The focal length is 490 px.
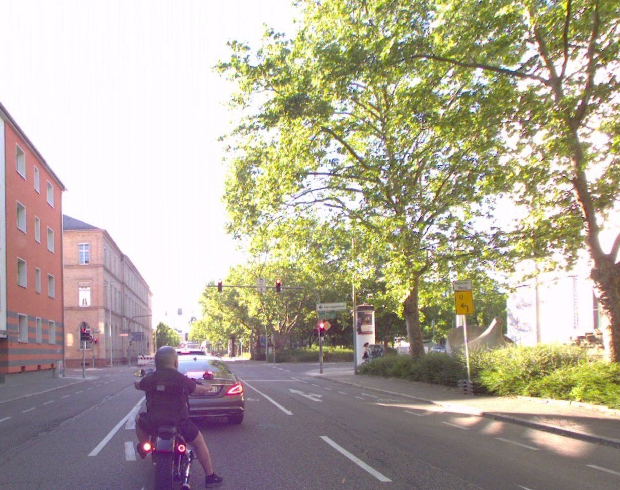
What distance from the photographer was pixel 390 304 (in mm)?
22723

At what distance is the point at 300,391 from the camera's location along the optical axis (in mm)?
17673

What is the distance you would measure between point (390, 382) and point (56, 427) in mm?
15047

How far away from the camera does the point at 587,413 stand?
1142cm

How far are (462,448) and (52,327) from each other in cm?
2582

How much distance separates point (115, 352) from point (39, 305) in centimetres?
2885

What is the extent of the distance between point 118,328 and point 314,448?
51.3 m

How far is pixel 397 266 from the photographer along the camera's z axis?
884 inches

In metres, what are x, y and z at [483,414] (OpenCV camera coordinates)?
(3.90, 3.96, 12.15)

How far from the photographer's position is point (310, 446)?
7.43m

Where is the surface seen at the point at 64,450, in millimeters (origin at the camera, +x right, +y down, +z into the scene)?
(-3802, 3104, 6613)

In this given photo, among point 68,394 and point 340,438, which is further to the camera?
point 68,394

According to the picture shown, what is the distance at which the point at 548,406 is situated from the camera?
490 inches

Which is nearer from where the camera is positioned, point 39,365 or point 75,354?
point 39,365

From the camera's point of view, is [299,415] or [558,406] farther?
[558,406]

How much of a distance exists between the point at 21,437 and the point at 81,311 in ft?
132

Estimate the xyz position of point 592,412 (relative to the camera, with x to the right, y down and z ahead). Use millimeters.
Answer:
(5724, 3564, 11528)

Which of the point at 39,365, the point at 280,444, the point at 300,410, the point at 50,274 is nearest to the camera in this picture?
the point at 280,444

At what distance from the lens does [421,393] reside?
16539 mm

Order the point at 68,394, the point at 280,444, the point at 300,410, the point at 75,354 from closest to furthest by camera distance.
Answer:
the point at 280,444 → the point at 300,410 → the point at 68,394 → the point at 75,354

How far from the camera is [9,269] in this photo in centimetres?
2022

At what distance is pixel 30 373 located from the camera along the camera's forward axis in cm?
2209

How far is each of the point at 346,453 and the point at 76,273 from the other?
146ft
